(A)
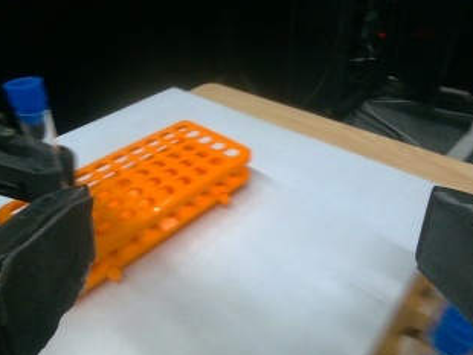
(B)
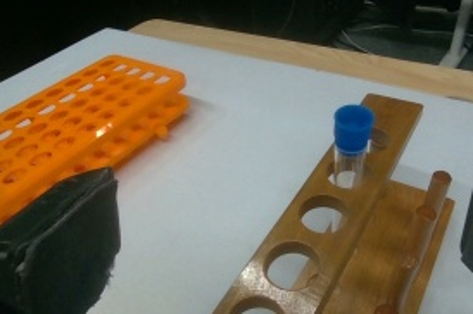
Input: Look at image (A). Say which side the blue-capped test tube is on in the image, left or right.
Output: left
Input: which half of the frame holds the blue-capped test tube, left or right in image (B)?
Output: right
